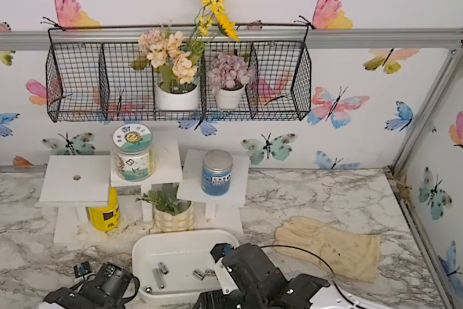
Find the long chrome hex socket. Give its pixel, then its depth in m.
(160, 272), 1.009 m
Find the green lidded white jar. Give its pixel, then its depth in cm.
(132, 142), 84.1 cm
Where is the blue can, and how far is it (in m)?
(216, 168), 0.906 m
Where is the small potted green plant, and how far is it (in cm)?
(170, 214), 100.3 cm
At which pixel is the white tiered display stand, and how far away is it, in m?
(73, 184), 0.991 m
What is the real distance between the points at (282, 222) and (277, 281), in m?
0.462
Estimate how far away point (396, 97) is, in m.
1.093
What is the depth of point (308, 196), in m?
1.179
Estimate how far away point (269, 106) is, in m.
1.118
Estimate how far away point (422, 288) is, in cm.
100.5
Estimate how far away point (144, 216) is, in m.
1.084
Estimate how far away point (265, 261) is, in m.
0.675
